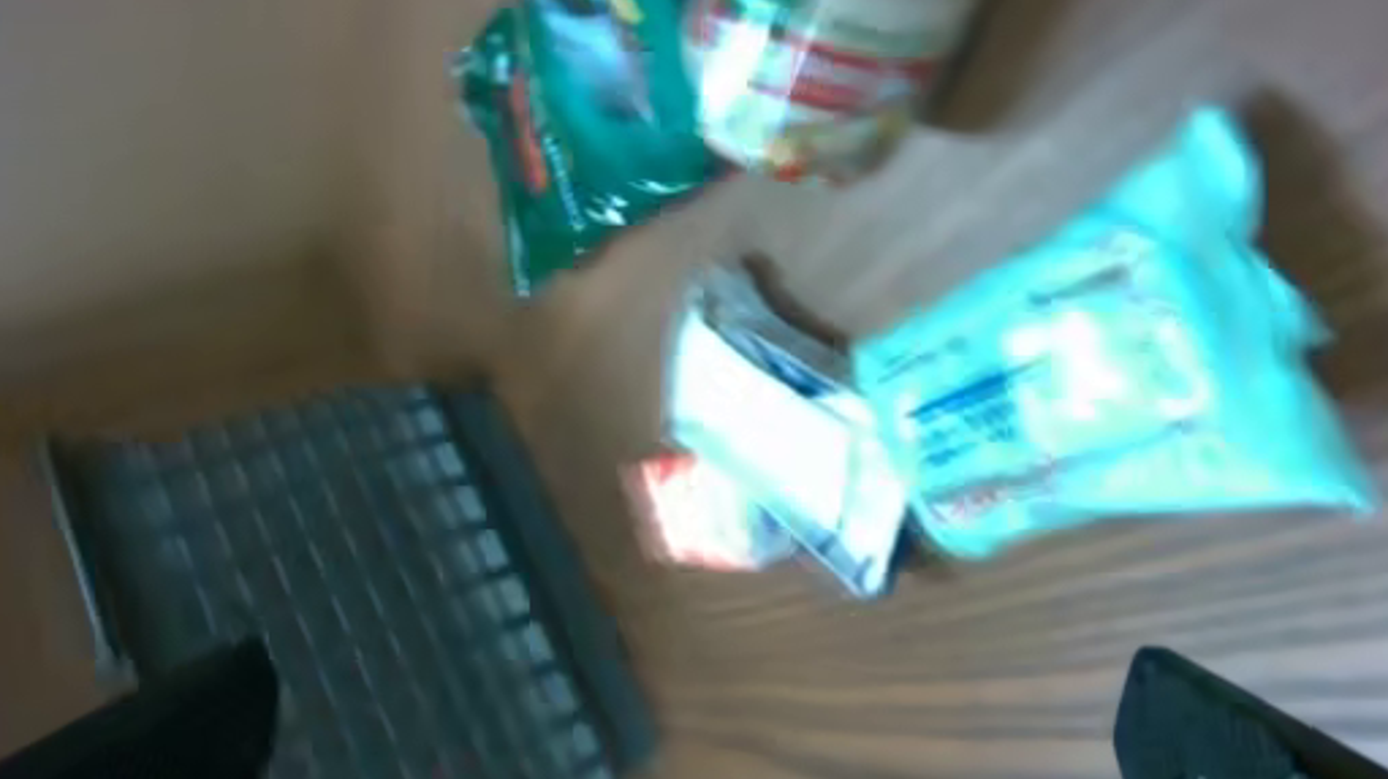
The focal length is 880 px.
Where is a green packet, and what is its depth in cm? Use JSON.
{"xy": [1098, 392], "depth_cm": 20.1}
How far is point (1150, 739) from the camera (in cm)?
8.8
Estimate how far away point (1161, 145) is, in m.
0.200
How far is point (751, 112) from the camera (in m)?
0.233
